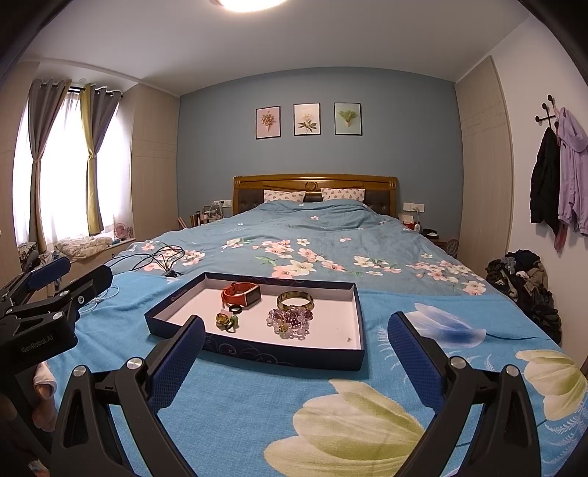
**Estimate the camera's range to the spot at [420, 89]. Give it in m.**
In camera coordinates, the spot at [420, 89] has a depth of 1.77 m.

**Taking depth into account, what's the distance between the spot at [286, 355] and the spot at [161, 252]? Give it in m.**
Between the spot at [286, 355] and the spot at [161, 252], the distance is 1.03 m.

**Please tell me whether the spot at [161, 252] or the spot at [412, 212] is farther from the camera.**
Out of the spot at [161, 252] and the spot at [412, 212], the one further from the camera is the spot at [412, 212].

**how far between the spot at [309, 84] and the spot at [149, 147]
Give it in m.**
Going straight from the spot at [309, 84] to the spot at [149, 147] covers 2.03 m.

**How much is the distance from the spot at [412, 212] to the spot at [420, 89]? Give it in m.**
The segment joining the spot at [412, 212] and the spot at [420, 89] has a length of 1.50 m.

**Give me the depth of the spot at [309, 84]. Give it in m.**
The spot at [309, 84] is at a depth of 2.04 m.

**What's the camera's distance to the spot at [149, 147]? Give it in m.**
From where the picture was taken, the spot at [149, 147] is about 2.08 m away.

